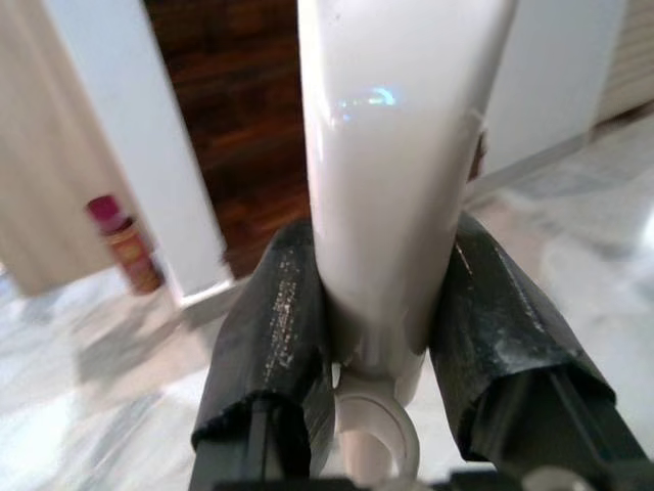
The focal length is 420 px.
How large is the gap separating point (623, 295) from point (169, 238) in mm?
1086

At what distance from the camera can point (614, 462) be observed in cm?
6.8

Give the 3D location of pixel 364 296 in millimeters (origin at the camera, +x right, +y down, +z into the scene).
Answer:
(5, 8, 63)

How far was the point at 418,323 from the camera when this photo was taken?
6.8 centimetres

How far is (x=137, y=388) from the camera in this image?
0.964m

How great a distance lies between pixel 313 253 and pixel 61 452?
106.8cm

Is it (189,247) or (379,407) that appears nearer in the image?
(379,407)

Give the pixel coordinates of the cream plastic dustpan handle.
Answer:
(392,153)

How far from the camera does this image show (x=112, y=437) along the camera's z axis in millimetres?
879

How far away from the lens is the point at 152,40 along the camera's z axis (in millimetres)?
805

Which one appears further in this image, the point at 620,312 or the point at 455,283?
the point at 620,312

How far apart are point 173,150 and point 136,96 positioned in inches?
4.77

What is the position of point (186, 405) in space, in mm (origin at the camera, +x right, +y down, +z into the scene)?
(-316, 359, 912)

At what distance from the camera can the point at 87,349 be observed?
42.63 inches

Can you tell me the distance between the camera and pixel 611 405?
0.075 meters

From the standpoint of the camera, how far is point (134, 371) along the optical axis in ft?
3.291

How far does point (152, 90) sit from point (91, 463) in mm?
763
